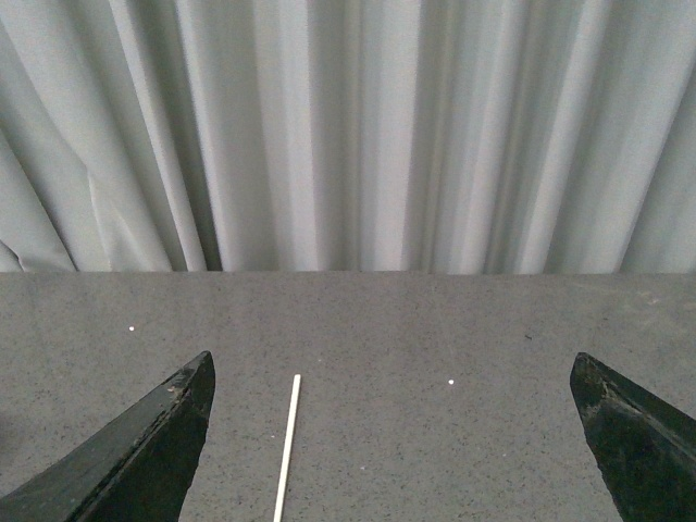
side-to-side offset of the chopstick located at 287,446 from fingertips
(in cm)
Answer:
6.6 centimetres to the left, approximately.
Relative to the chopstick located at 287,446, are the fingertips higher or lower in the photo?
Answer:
The fingertips are higher in the photo.
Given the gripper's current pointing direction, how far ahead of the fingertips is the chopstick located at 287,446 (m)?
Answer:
0.193 metres.
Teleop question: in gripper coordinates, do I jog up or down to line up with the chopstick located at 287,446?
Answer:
You'd move down.
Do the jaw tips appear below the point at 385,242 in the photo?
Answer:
Yes.
